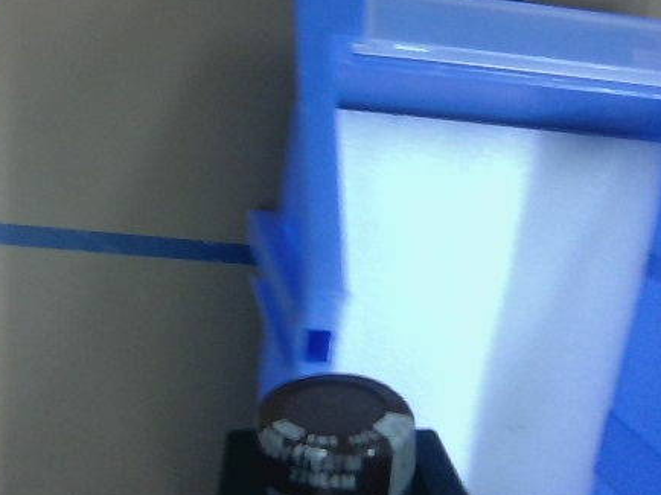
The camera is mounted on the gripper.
Please estimate how far the surface at (564, 102) lies from the surface at (20, 124). (Unit: inches) Reply in plain English.
I'd say 9 inches.
Measure the straight-line distance from the surface at (279, 130) to the surface at (303, 419). (Unit: inches) Reply in plain English.
About 8 inches, straight-line.
distance from camera to the surface at (105, 133), in inches? Reply in plain English.
I'd estimate 12 inches.
whats closer to the camera the surface at (303, 419) or the surface at (279, 130)
Reply in plain English.
Closer: the surface at (303, 419)
nearer the camera? the surface at (20, 124) or the surface at (172, 401)
Reply in plain English.
The surface at (20, 124).
how far away is the surface at (105, 133) from the surface at (396, 227)
(Unit: inches) Reply in plain English.
Straight line: 5 inches.
